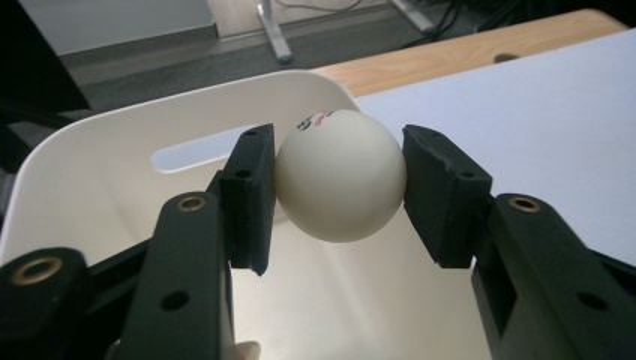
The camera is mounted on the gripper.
Query: How much farther from the camera is the white ball at pixel x=341, y=176 than the spot at x=66, y=305? Answer in millimetres.
Result: 42 mm
Query: How much farther from the camera is the spot at x=72, y=95 than the spot at x=527, y=81? Answer in millimetres.
Result: 784 mm
Query: How much farther from the camera is the spot at x=44, y=63 than the spot at x=47, y=171? Answer in millimetres.
Result: 947 mm
Query: How much farther from the camera is the spot at x=300, y=99 than the spot at x=282, y=189? Answer in millimetres.
Result: 120 mm
Query: Could you work out the distance between the spot at x=44, y=63 and the white ball at pixel x=341, y=176? Answer in millimetres.
Result: 1466 mm
